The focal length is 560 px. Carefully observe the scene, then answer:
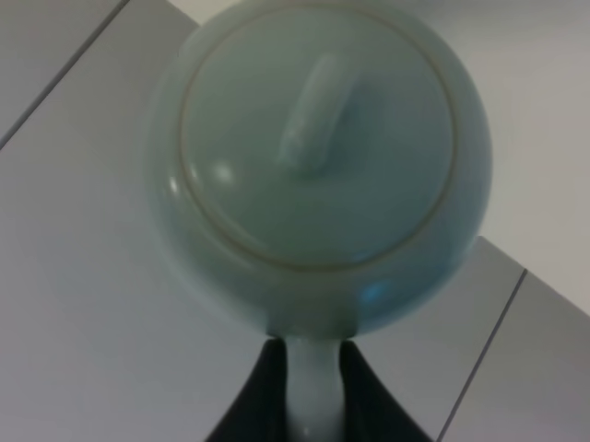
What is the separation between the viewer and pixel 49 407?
1.198 feet

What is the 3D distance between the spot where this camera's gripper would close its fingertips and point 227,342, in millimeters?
277

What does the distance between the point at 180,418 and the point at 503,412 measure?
0.212 m

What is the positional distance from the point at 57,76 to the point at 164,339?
0.205 metres

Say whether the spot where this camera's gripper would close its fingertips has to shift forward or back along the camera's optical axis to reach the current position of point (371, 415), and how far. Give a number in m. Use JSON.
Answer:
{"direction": "back", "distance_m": 0.031}

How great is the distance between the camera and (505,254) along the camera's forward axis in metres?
0.348

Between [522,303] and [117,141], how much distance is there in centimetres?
29.9

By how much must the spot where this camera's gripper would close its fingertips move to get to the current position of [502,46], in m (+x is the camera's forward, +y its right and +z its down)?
(0.090, 0.074, -0.098)

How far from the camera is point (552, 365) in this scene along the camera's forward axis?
14.65 inches

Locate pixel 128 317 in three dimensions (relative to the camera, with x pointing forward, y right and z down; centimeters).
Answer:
(38.3, -11.6, 6.3)

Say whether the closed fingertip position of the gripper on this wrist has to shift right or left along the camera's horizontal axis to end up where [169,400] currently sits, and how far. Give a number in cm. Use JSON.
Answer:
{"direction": "left", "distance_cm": 9.1}

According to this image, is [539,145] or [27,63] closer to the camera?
[539,145]

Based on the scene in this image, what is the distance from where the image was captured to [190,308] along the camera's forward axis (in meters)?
0.391

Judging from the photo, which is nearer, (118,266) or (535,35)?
(535,35)

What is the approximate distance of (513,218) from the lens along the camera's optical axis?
304 mm

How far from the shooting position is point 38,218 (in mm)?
387

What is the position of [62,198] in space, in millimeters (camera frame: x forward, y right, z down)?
(393, -165, -19)

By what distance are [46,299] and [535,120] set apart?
1.038 ft

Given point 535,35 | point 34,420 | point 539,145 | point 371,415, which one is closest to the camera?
point 371,415

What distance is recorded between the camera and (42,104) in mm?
404

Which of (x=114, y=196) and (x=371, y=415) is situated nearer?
(x=371, y=415)

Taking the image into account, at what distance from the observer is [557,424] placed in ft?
1.212

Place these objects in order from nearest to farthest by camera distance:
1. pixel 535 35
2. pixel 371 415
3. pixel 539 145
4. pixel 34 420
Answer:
pixel 371 415 < pixel 535 35 < pixel 539 145 < pixel 34 420

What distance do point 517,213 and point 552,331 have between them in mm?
114

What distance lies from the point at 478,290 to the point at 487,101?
16.4cm

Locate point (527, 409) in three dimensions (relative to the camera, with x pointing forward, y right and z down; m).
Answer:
(0.368, 0.149, 0.120)

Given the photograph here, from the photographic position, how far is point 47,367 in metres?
0.369
